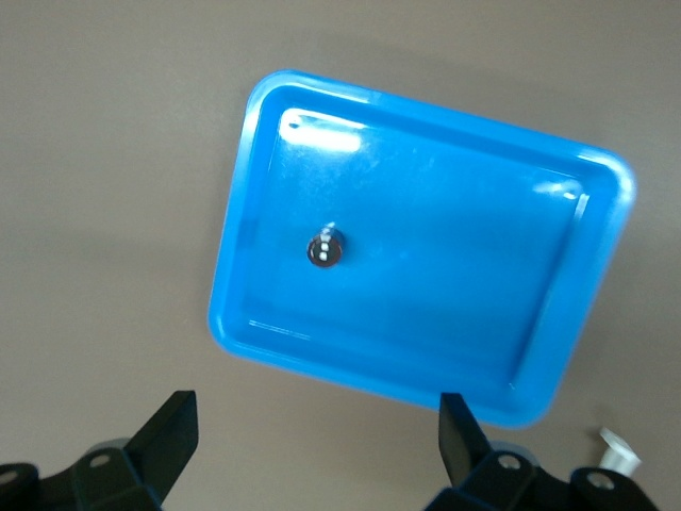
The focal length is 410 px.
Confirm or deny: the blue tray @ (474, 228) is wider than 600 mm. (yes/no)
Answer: no
